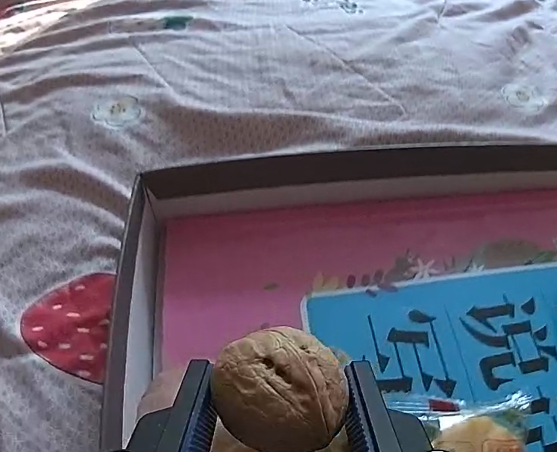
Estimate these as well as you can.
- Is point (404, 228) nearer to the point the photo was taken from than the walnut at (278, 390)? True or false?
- False.
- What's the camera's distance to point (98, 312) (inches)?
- 8 inches.
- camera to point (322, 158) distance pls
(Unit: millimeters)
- 218 millimeters.
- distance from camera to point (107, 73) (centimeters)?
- 32 centimeters.
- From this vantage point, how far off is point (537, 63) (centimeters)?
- 33 centimeters.
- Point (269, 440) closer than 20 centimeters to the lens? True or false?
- True.
